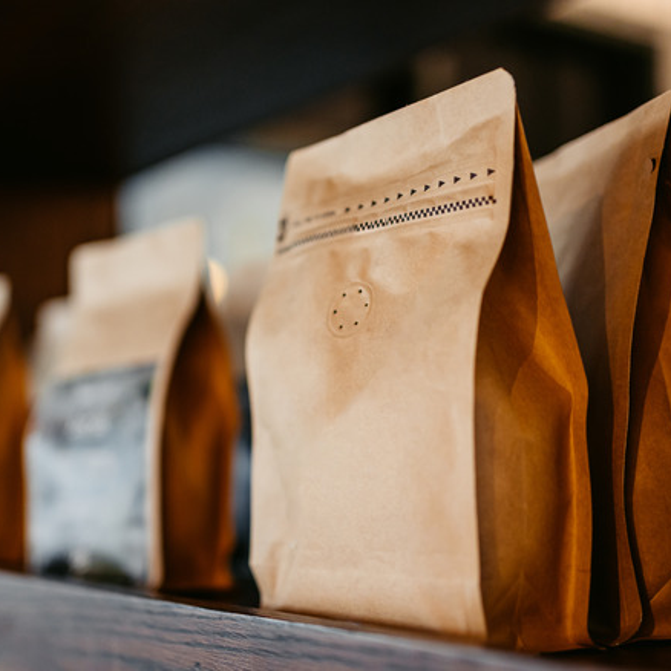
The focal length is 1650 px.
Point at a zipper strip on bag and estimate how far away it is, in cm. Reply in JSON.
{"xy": [389, 218], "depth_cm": 78.6}
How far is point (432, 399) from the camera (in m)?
0.72
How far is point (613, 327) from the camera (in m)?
0.77
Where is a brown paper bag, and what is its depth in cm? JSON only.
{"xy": [422, 383], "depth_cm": 72.7}
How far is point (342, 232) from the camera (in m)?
0.81
